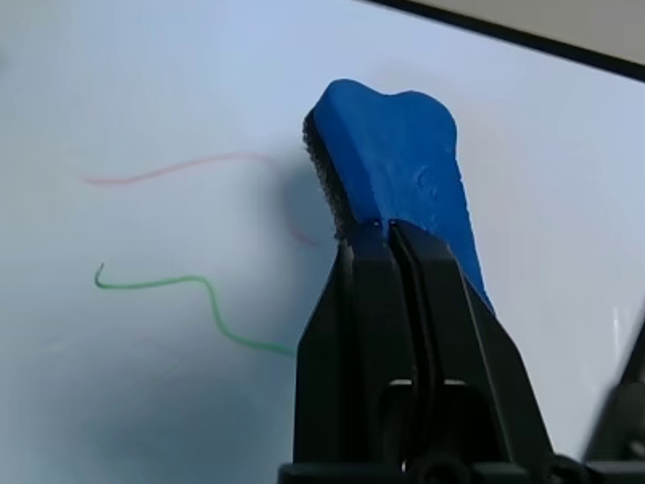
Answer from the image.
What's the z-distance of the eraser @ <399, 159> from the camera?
5.7 inches
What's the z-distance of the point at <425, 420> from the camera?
3.3 inches
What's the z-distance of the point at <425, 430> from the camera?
3.3 inches
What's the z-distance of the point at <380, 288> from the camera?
3.9 inches
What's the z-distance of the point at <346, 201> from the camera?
5.5 inches
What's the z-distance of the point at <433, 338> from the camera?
3.6 inches
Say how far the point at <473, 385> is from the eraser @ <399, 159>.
2.9 inches
